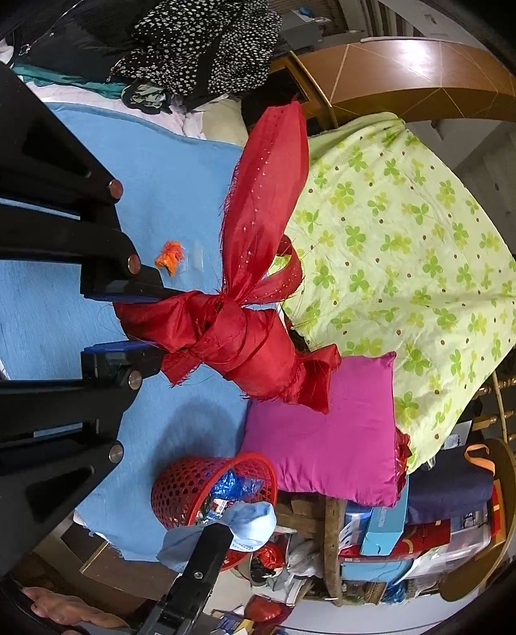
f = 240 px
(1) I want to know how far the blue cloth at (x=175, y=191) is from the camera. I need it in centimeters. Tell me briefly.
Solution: It's roughly 50.3 cm from the lens.
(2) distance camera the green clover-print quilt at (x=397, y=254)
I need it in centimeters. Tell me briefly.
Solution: 88.9 cm, roughly.
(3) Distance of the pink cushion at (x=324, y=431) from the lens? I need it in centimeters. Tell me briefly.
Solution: About 44.4 cm.
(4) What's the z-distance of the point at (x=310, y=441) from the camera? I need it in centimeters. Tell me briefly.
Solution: Maybe 43.8 cm.
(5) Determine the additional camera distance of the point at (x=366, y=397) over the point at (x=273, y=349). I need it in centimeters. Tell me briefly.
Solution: Looks like 37.2 cm.
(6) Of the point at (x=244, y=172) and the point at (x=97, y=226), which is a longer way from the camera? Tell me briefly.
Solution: The point at (x=244, y=172) is farther.
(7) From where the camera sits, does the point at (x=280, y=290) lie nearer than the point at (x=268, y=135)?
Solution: No.
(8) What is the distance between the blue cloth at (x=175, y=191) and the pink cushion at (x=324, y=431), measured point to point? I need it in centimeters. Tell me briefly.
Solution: I'd say 62.9 cm.
